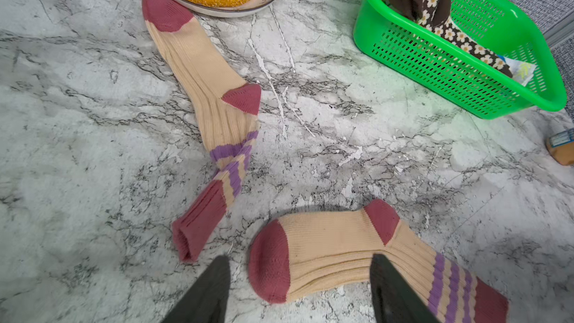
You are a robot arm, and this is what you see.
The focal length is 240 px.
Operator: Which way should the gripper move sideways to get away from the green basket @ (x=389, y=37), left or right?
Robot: Left
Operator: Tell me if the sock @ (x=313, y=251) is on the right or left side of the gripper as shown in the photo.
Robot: Right
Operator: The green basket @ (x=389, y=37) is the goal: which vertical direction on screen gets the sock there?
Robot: Up
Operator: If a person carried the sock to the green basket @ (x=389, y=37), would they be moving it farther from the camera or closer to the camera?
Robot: Farther
